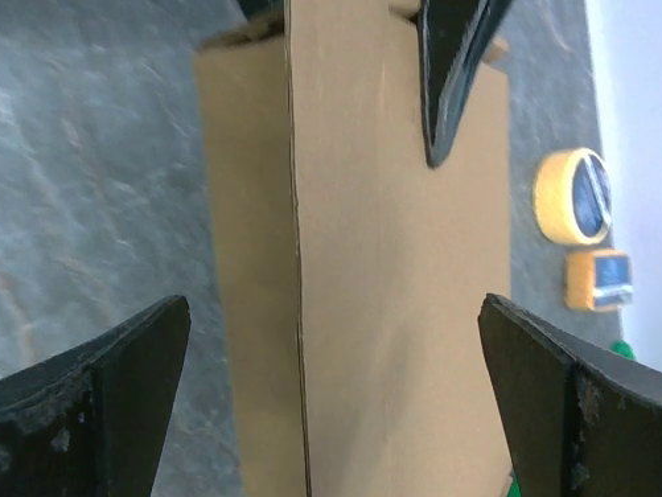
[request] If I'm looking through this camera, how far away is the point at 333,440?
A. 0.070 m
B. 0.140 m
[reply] B
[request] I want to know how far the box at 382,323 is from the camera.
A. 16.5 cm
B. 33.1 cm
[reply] A
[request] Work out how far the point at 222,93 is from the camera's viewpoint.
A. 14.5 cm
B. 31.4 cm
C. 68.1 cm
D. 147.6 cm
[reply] A
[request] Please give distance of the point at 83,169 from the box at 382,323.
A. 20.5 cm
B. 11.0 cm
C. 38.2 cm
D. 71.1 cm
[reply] A
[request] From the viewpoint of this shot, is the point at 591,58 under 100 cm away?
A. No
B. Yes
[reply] B
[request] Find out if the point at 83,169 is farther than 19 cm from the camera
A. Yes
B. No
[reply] A
